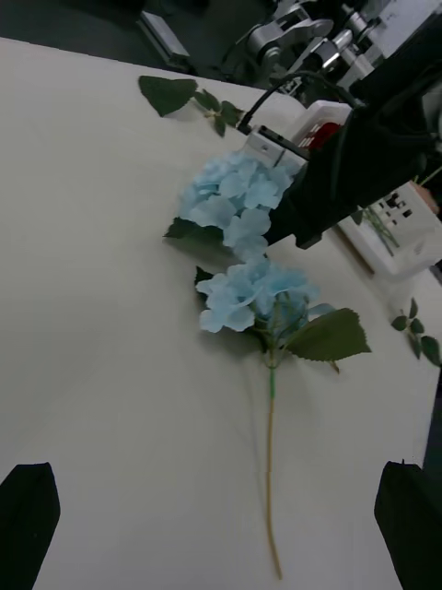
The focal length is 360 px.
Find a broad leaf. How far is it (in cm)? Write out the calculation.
Location: (165, 97)
Opposite edges: (143, 95), (189, 99)
Apparent size = √((189 − 143)² + (99 − 95)²) = 46 px
True size ≈ 6.7 cm
Depth = focal length × true size / apparent size = 360 × 6.7 / 46 = 52.4 cm
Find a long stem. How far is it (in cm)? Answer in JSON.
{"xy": [273, 549], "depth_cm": 29.4}
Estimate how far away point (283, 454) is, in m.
0.35
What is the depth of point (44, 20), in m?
1.81
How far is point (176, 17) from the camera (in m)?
2.92
